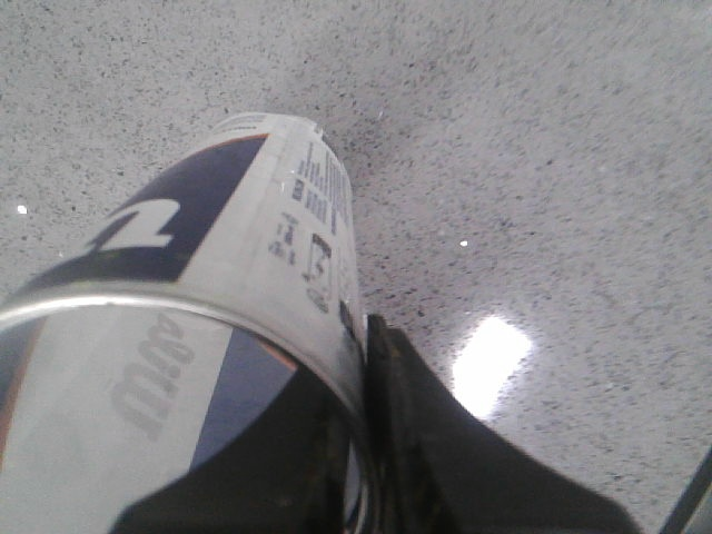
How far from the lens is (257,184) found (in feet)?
0.438

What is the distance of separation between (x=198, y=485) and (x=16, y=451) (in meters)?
0.074

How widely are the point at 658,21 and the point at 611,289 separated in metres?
0.160

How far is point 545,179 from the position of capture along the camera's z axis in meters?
0.304

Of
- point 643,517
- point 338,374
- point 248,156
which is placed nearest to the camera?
point 338,374

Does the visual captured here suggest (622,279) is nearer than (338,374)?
No

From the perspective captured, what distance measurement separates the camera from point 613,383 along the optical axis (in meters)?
0.284

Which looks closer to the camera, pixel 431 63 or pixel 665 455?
pixel 665 455

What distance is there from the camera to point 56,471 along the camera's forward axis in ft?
0.397

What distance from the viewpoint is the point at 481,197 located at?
0.995 ft

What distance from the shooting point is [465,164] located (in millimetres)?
307

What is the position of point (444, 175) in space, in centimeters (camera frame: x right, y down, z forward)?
(4.9, -3.8, 30.6)

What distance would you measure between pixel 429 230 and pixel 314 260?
0.632 ft

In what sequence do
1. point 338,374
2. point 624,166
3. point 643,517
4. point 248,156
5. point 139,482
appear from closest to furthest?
point 338,374
point 139,482
point 248,156
point 643,517
point 624,166

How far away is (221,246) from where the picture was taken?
0.315 ft

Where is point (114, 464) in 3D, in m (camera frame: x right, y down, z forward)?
(-0.057, 0.052, 0.129)

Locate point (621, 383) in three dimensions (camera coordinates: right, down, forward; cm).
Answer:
(13.6, 7.3, 28.4)

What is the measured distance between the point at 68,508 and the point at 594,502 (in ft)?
0.360

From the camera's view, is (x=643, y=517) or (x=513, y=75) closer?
(x=643, y=517)

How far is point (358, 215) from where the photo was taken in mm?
304

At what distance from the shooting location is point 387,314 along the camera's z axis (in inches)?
11.62

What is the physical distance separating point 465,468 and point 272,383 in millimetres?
86

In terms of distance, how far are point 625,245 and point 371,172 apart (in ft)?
0.470
